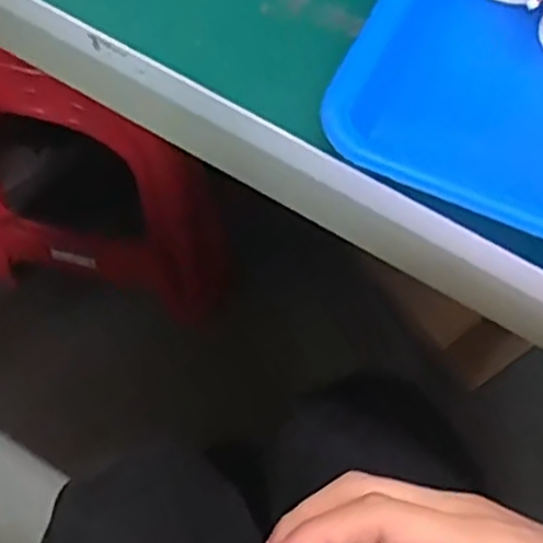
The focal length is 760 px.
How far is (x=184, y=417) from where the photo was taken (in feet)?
3.648

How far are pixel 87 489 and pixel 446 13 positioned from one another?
34.0cm

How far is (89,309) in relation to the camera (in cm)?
111.0

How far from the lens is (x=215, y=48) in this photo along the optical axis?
39.1cm

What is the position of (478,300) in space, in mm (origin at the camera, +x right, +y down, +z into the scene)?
(99, 15, 363)

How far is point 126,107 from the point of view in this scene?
0.414 meters

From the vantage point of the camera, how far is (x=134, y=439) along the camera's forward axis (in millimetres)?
1126

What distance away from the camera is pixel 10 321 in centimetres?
111.7

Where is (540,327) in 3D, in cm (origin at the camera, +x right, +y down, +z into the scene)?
(12.5, 2.7, 35.2)

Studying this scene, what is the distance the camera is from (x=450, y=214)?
1.064 ft

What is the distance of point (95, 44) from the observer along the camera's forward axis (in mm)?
378

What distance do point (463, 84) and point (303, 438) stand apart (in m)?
0.239

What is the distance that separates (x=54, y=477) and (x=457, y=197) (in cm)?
80.1

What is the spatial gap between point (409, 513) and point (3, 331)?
96.4 centimetres

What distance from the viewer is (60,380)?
3.705ft

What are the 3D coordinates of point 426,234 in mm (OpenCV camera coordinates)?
(70, -16, 345)
